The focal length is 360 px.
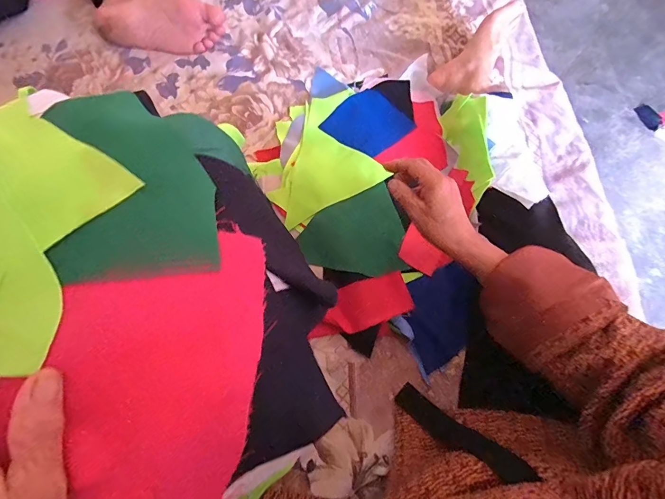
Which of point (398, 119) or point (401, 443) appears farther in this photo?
point (398, 119)

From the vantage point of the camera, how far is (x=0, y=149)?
0.245 meters

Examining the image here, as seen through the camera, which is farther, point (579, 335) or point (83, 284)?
point (579, 335)

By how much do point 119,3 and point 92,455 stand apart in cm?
75.7

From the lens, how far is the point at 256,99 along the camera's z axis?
640 millimetres

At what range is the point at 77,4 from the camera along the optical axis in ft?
2.390

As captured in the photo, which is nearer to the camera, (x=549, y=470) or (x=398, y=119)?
(x=549, y=470)

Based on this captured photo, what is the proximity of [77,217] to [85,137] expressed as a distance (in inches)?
2.45

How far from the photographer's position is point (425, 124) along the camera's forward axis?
62.7 cm

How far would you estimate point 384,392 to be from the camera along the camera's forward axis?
1.625 ft

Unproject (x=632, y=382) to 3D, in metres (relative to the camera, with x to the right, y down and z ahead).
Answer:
(0.251, 0.112, 0.305)

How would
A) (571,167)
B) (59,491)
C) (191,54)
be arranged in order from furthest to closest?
1. (191,54)
2. (571,167)
3. (59,491)

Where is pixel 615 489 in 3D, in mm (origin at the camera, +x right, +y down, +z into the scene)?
(185, 156, 237)

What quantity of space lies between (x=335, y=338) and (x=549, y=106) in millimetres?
555

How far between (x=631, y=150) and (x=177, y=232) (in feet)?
5.162

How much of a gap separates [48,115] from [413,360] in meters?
0.471

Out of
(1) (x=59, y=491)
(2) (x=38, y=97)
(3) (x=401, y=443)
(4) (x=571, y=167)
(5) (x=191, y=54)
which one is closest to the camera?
(1) (x=59, y=491)

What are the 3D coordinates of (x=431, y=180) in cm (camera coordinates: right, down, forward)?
(11.4, -7.9, 41.8)

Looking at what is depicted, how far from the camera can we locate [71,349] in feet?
0.642

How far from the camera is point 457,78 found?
1.990 feet

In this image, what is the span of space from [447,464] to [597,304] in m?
0.215

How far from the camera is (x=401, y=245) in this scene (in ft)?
1.780

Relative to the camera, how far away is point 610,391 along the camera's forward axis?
313 millimetres
